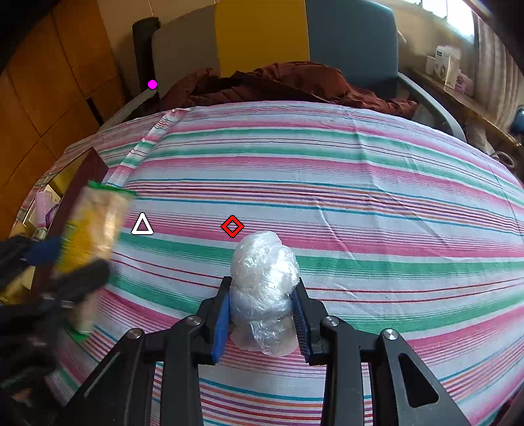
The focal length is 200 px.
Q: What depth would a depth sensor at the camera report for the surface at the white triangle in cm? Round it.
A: 18 cm
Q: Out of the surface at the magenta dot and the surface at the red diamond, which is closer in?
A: the surface at the red diamond
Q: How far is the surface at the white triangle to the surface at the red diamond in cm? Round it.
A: 10 cm
